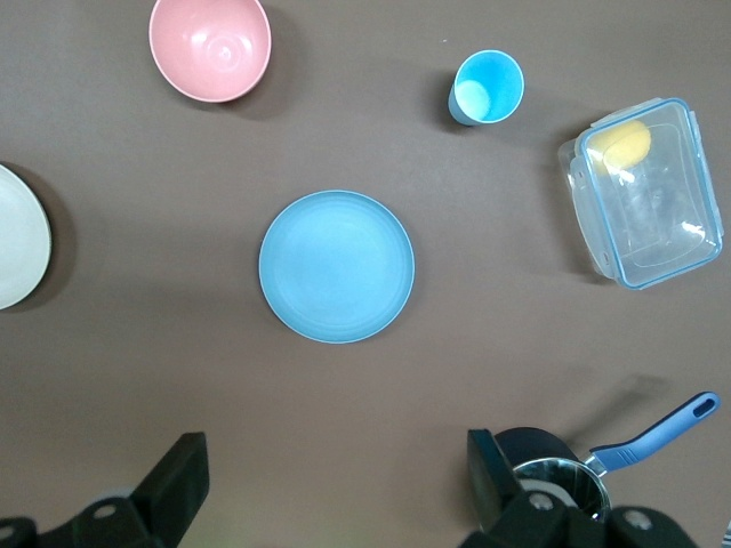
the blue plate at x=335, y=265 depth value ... 586 mm
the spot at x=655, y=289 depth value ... 612 mm
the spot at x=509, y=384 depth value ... 628 mm
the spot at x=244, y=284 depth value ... 591 mm
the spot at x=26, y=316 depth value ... 586 mm
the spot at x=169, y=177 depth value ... 566 mm
